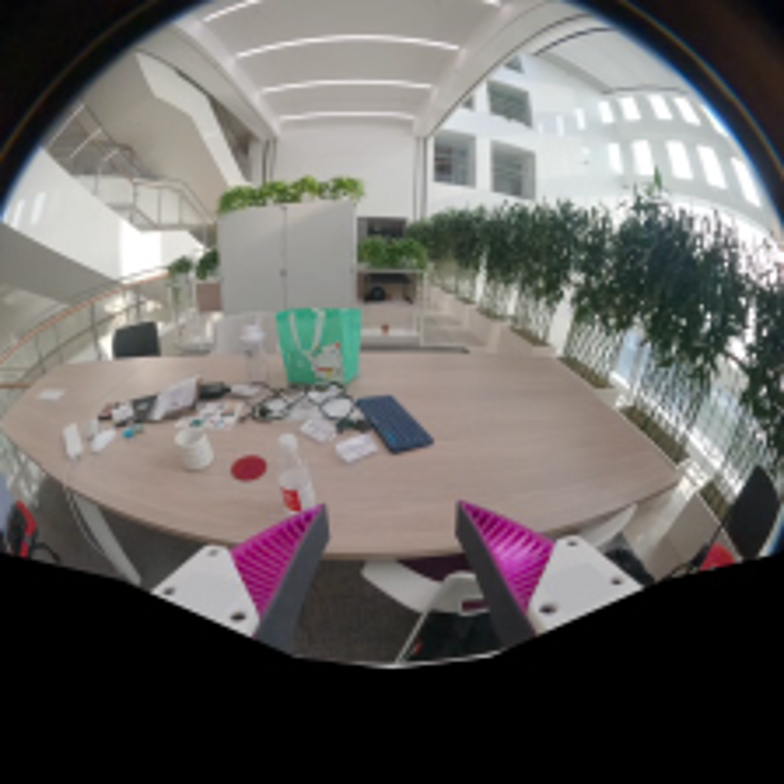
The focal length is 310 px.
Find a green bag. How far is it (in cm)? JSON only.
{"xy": [316, 344], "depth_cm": 96.9}
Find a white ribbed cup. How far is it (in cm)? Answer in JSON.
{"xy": [194, 446], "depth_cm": 58.6}
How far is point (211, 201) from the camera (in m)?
4.54
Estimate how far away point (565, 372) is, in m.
1.31
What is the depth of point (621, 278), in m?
1.68
